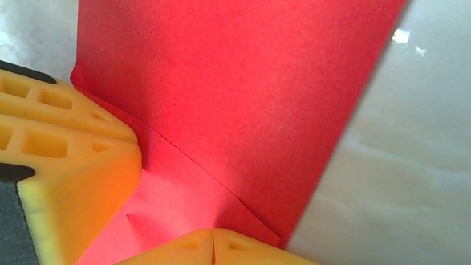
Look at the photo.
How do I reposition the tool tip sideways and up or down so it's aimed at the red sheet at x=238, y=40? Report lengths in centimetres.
To aim the arm at the red sheet at x=238, y=40, jog it 0.5 cm right and 5.8 cm up.
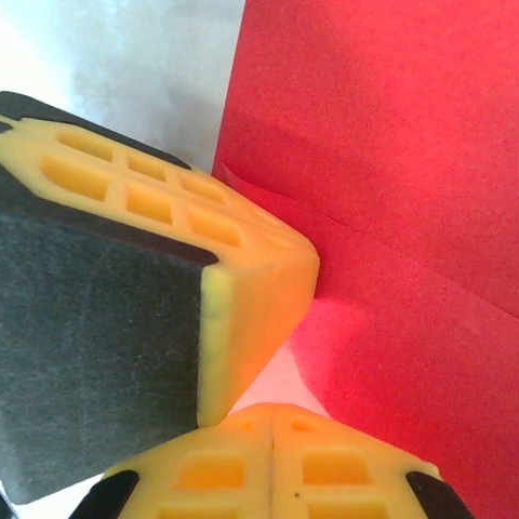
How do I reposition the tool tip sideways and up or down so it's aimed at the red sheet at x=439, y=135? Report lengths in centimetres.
To aim the arm at the red sheet, jog it 2.9 cm right and 6.0 cm up.
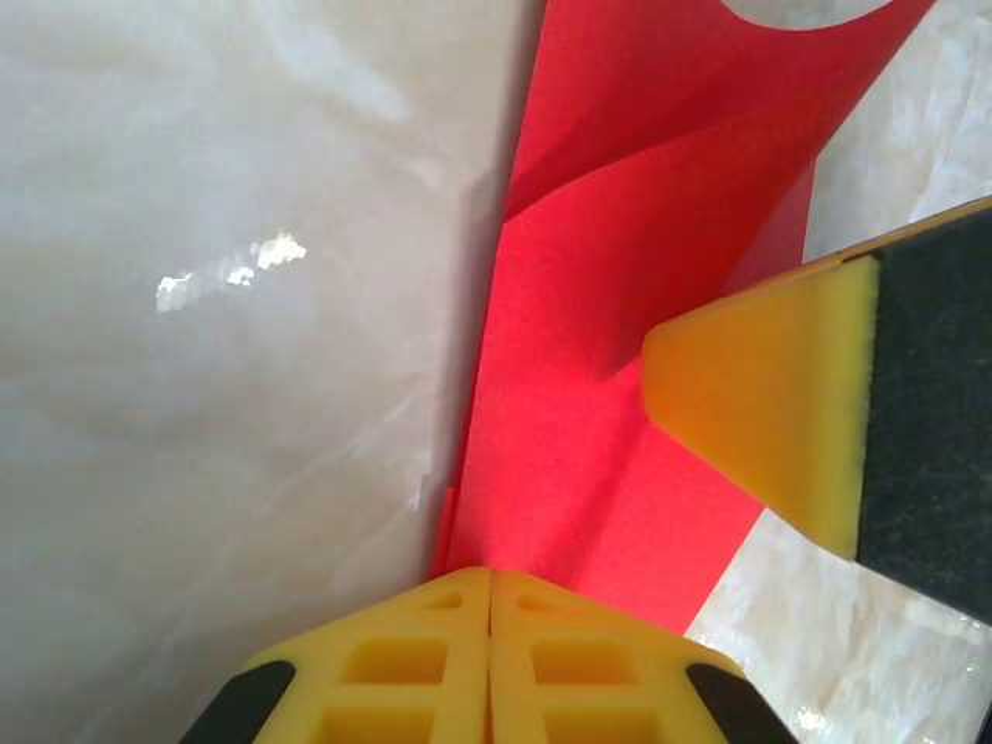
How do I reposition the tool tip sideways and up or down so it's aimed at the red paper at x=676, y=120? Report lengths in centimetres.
To aim the arm at the red paper, jog it 3.3 cm right and 6.6 cm up.
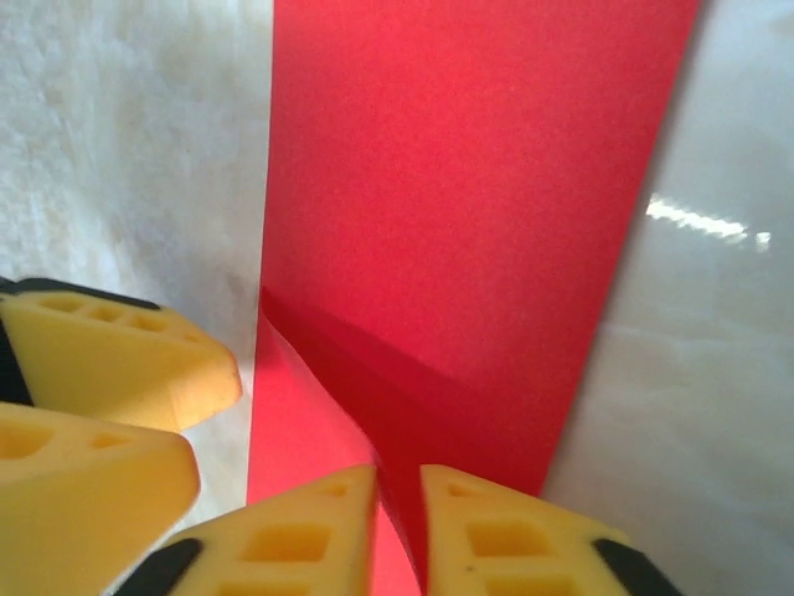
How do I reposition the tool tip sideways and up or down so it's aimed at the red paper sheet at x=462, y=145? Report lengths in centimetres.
To aim the arm at the red paper sheet, jog it 1.1 cm right and 5.9 cm up.
